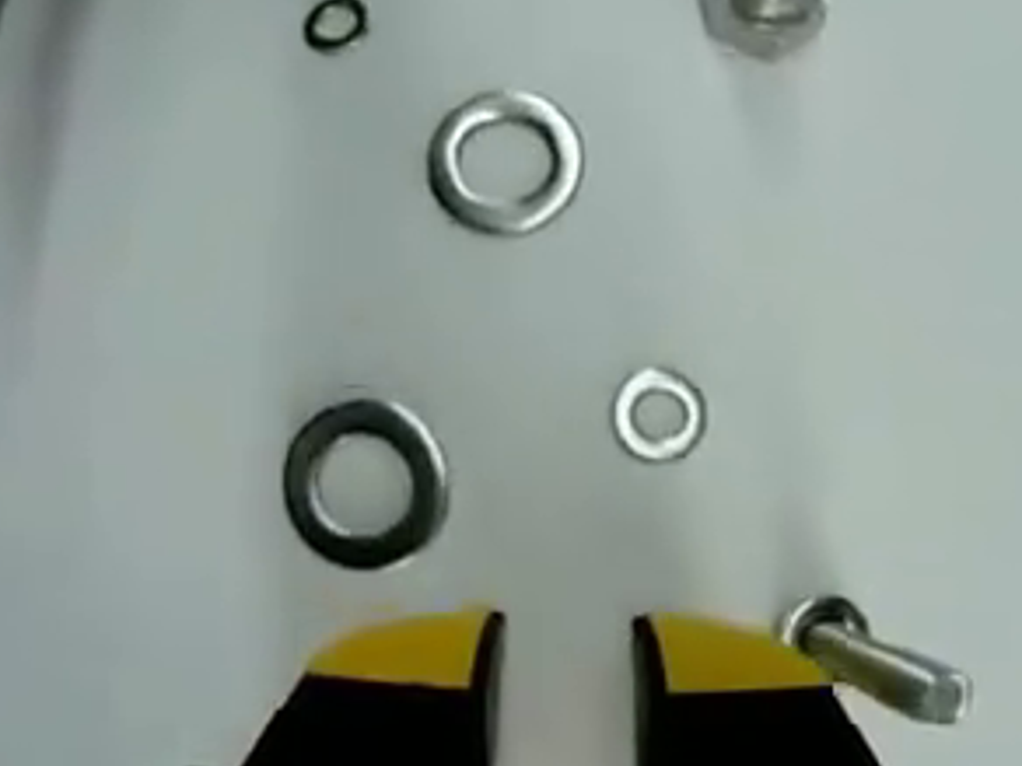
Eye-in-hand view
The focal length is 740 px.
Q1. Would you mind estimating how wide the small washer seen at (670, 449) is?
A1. Best guess: 0.019 meters.

